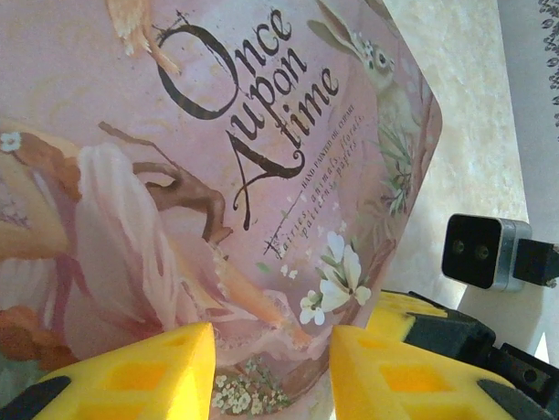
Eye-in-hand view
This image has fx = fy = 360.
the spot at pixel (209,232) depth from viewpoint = 10.2 centimetres
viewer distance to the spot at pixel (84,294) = 7.9 centimetres
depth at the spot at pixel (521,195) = 54.8 centimetres
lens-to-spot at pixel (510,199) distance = 51.7 centimetres
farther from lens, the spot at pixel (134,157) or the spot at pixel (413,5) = The spot at pixel (413,5)
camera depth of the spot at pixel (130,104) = 8.9 centimetres
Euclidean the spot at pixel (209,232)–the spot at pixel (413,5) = 38.4 centimetres
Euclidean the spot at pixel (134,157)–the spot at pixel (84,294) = 3.4 centimetres
